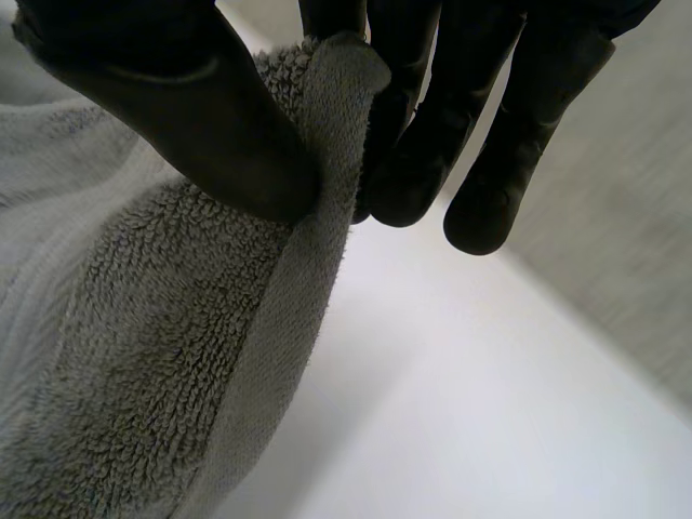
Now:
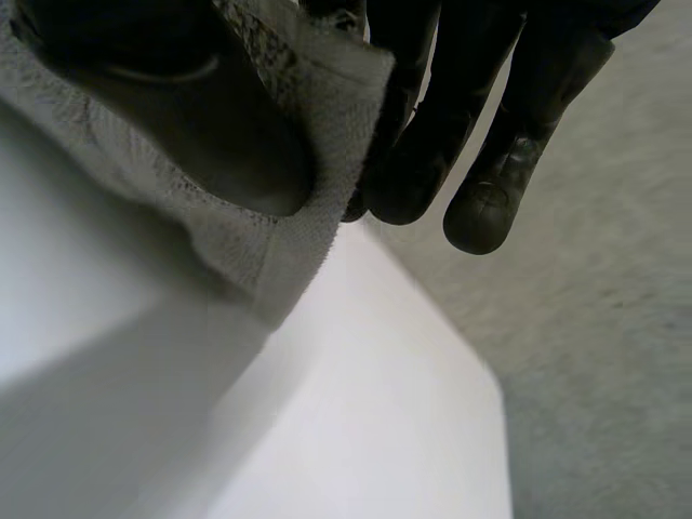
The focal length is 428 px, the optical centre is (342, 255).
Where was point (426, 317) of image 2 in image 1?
[609, 374]
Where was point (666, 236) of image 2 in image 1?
out of view
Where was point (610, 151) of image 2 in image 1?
out of view
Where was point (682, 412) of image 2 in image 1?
out of view
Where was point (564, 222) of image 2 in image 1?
out of view
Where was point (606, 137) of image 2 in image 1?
out of view
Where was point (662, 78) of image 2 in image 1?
out of view
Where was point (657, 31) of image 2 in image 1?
out of view
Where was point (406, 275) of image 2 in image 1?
[576, 325]
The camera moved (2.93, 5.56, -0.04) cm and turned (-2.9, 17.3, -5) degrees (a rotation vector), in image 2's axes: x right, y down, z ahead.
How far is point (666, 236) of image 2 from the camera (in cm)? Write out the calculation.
In image 1: out of view, so can't triangulate
Depth by eye ≈ 57.2 cm
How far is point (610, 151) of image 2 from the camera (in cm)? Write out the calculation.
In image 1: out of view, so can't triangulate
Depth by eye ≈ 56.7 cm
